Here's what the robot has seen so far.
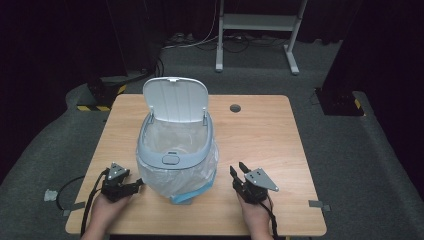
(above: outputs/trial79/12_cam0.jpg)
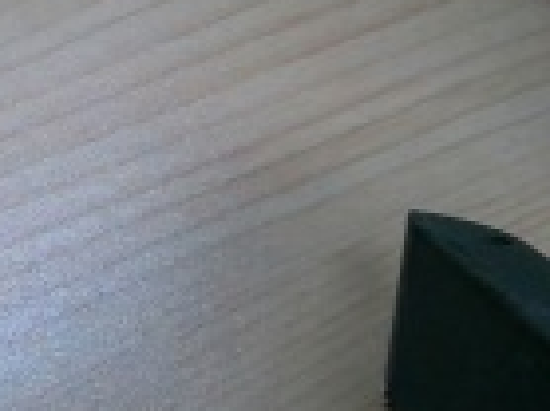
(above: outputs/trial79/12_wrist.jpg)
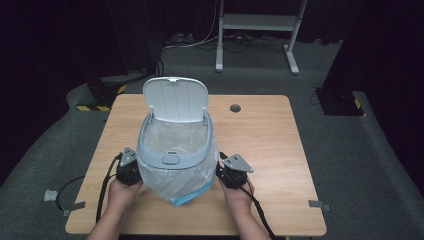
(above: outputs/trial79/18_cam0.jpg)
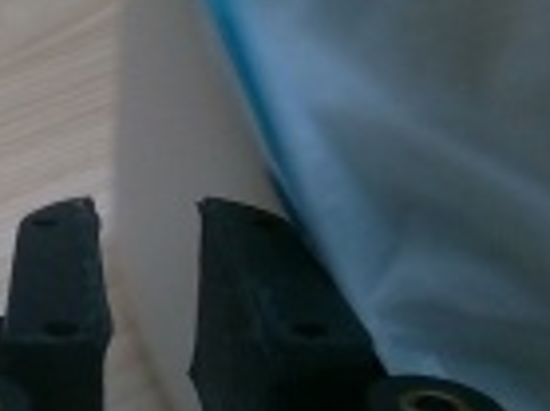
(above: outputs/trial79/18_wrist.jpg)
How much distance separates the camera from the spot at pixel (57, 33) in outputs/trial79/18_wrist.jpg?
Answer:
Looks like 0.247 metres.
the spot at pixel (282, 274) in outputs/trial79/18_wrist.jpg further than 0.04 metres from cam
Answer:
yes
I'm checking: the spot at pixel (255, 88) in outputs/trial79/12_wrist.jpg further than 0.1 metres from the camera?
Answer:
yes
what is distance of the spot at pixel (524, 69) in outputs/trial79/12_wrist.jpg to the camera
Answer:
About 0.146 metres from the camera.
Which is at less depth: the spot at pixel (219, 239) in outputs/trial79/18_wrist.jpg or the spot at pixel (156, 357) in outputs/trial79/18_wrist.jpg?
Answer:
The spot at pixel (219, 239) in outputs/trial79/18_wrist.jpg is the nearer one.
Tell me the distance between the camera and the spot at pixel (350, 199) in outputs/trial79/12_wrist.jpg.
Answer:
It's roughly 0.127 metres from the lens.
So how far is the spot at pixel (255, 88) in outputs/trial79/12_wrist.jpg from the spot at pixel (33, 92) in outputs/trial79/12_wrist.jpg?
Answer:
Close to 0.033 metres.
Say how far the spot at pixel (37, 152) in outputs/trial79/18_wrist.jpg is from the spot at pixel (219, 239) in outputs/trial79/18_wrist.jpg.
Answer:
Estimated: 0.128 metres.
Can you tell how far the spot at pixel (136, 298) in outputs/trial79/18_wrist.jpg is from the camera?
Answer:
Somewhere near 0.186 metres.
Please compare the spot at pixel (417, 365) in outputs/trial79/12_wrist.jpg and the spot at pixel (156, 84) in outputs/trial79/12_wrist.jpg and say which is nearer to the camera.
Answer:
The spot at pixel (417, 365) in outputs/trial79/12_wrist.jpg is nearer the lens.
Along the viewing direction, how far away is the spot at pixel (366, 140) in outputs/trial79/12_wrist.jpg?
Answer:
About 0.133 metres from the camera.
